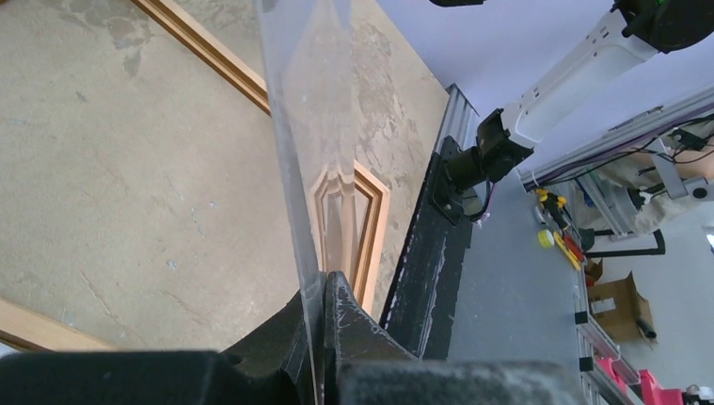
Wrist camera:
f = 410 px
In this image, the depth of the spot at pixel (253, 337) is roughly 85 mm.
In this image, the depth of the spot at pixel (626, 94) is roughly 831 mm.
In this image, the depth of the spot at pixel (488, 105) is roughly 937 mm.
